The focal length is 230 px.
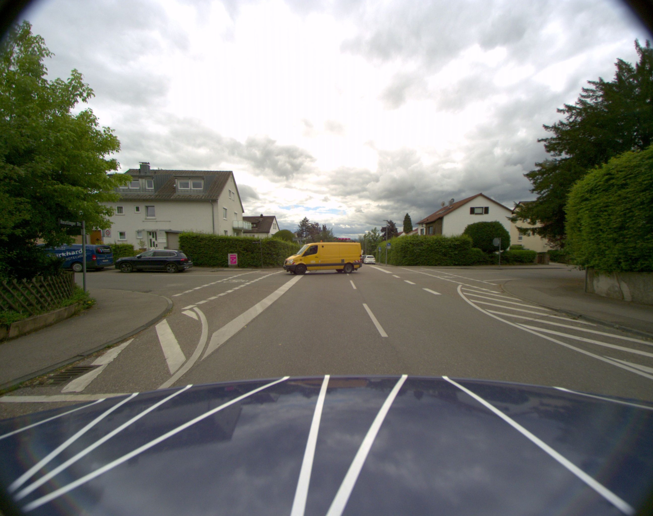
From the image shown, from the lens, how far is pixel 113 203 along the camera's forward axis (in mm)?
8112

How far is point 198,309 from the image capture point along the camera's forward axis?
25.0 ft

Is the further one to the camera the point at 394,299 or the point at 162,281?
the point at 162,281

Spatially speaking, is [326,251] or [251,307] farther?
[326,251]

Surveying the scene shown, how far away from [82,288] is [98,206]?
315cm

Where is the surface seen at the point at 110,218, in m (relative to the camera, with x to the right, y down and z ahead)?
(-8.15, -1.57, 8.61)

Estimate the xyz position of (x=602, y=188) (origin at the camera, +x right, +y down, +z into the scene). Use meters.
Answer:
(8.87, -2.32, 7.40)

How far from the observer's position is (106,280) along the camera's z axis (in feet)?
45.4

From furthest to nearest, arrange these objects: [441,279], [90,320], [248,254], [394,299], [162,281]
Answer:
[248,254] → [441,279] → [162,281] → [394,299] → [90,320]

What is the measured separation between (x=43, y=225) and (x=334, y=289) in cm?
991

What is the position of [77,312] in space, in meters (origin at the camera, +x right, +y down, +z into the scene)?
(-7.16, 1.49, 6.58)

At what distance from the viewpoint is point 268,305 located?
796 centimetres

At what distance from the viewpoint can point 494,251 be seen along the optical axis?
2831 centimetres

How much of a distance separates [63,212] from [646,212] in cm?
1718

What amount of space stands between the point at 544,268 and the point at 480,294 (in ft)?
74.7

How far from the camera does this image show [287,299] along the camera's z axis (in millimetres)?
8853

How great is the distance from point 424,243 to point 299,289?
2036 centimetres

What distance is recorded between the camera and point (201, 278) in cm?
1520

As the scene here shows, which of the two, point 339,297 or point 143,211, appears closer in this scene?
point 339,297

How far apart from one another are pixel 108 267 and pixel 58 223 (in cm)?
1159

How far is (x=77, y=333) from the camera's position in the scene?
17.2ft

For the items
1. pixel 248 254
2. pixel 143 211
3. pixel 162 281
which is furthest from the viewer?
pixel 143 211

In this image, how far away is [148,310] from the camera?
7.62m
